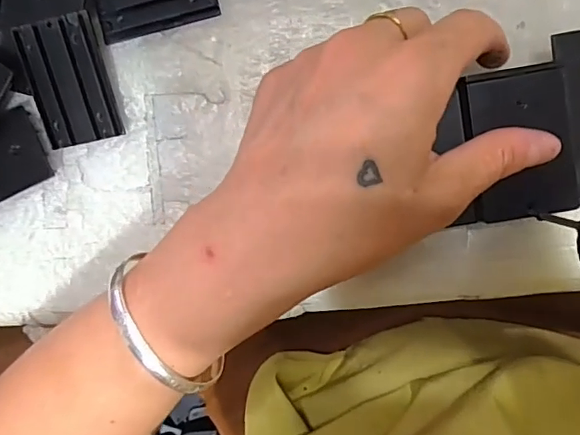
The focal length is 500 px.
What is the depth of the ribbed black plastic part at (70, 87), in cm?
22.4
